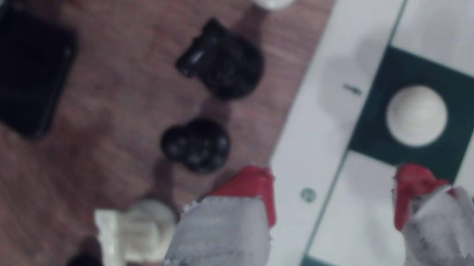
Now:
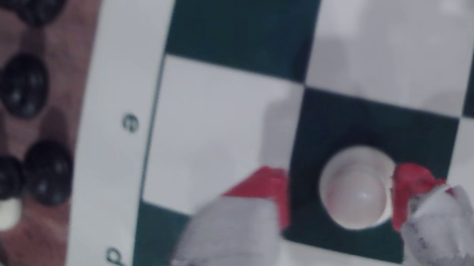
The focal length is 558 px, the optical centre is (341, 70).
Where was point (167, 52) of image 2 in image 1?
[350, 148]
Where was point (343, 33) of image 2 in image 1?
out of view
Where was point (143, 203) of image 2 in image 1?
[307, 258]
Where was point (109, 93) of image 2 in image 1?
[293, 170]
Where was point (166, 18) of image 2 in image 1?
[352, 122]
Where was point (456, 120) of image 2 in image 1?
out of view
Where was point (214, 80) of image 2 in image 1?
[385, 176]
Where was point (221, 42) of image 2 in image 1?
[395, 149]
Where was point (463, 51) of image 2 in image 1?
out of view
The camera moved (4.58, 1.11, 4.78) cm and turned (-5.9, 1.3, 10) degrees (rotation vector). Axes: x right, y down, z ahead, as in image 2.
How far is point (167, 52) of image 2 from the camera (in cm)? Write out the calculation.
Match in image 1: (350, 148)
Lens distortion: too large to triangulate
Depth by eye ≈ 13.5 cm
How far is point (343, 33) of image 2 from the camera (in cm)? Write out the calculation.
Match in image 1: out of view, so can't triangulate
Depth by eye ≈ 13.1 cm
